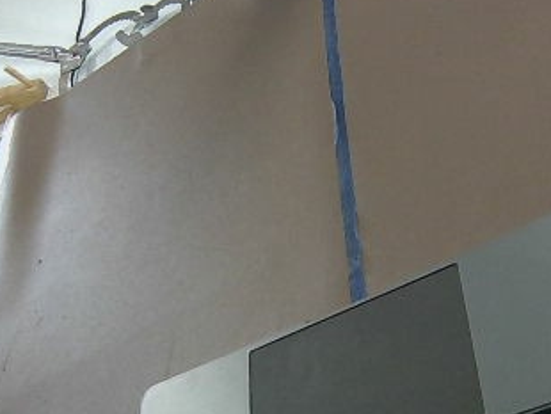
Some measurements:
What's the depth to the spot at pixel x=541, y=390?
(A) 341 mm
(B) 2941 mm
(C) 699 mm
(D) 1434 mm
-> (A) 341 mm
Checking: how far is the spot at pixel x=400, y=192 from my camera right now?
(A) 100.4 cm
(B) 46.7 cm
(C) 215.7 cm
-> (B) 46.7 cm
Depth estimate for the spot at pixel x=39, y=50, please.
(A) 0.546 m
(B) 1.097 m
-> (B) 1.097 m
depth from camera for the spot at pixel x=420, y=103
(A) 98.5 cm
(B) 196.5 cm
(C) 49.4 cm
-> (C) 49.4 cm
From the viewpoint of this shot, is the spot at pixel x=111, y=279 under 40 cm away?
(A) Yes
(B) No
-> (B) No
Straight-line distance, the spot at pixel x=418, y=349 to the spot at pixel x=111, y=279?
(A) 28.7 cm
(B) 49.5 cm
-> (A) 28.7 cm
